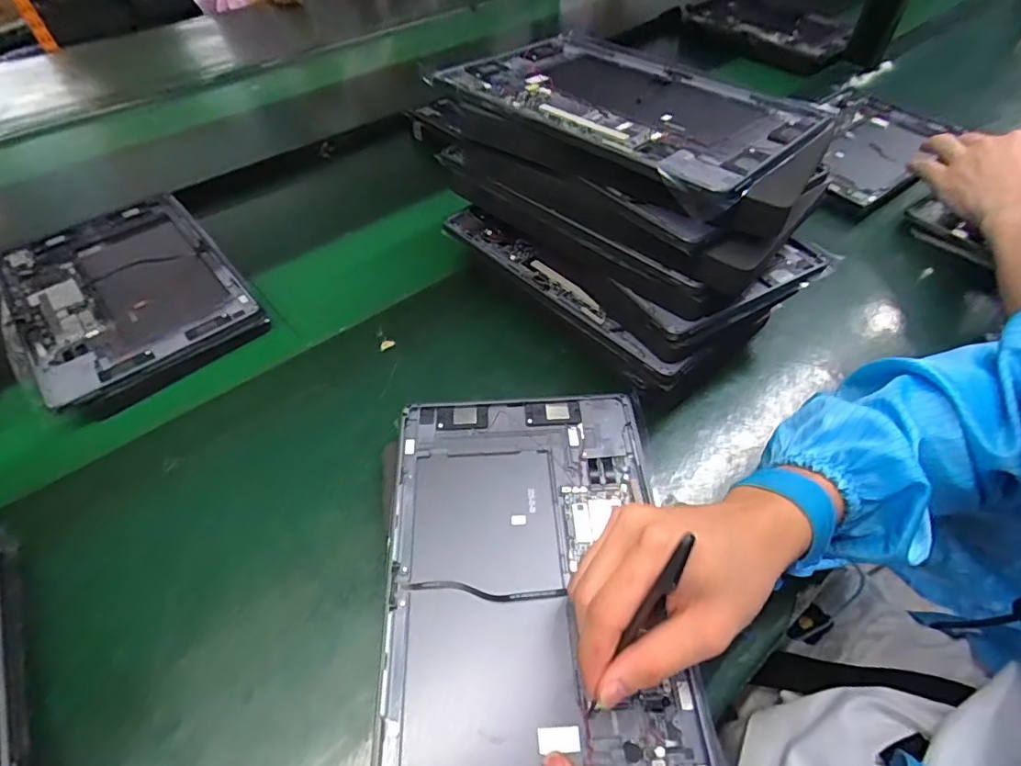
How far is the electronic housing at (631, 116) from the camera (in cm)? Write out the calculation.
Edges: (429, 73), (805, 187)
Physical size ≈ 31.0 cm
Size in the image = √((805 - 429)² + (187 - 73)²) = 393 px
Focal length ≈ 510 px
Depth = focal length · physical size / size in the image = 510 · 31.0 / 393 = 40.2 cm
